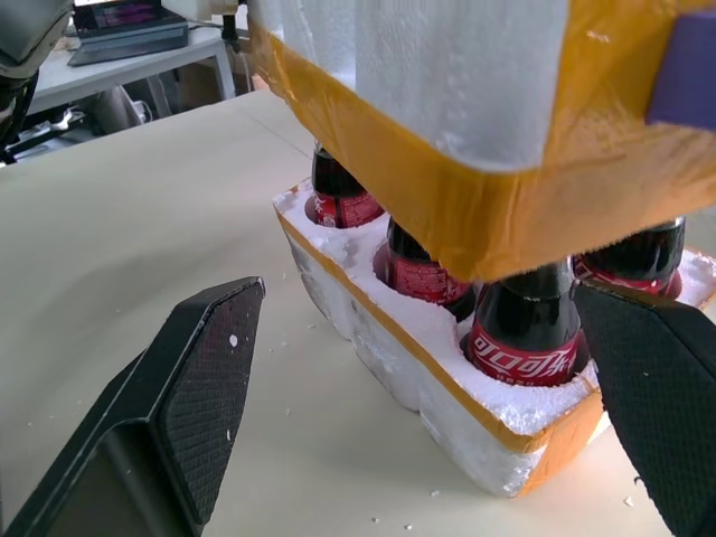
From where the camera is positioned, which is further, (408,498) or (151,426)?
(408,498)

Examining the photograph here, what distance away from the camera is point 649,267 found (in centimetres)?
21.1

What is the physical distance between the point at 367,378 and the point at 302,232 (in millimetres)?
112

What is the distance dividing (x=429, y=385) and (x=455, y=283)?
5.9cm

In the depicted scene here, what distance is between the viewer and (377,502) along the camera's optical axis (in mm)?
248

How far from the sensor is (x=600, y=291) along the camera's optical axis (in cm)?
9.2

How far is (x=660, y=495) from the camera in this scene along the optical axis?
0.071m

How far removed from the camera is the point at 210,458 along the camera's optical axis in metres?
0.071

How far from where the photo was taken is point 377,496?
25.1cm

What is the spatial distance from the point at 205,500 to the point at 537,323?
0.492ft

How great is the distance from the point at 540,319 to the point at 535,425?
4.3cm

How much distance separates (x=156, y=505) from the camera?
61 mm

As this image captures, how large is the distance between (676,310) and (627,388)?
0.056 ft

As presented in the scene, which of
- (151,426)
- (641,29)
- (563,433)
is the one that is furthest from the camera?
(563,433)

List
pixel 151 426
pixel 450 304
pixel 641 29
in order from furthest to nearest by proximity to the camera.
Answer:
pixel 450 304 → pixel 641 29 → pixel 151 426

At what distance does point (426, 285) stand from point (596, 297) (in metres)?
0.156

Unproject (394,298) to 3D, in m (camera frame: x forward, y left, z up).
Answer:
(0.245, -0.022, -0.018)

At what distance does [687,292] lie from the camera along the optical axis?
0.218 metres

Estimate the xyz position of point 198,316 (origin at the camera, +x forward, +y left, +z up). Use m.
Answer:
(0.074, 0.026, -0.008)

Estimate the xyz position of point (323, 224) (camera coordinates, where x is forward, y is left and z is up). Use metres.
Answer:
(0.318, 0.022, 0.030)

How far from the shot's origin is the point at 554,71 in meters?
0.082

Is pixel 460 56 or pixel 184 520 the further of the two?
pixel 460 56
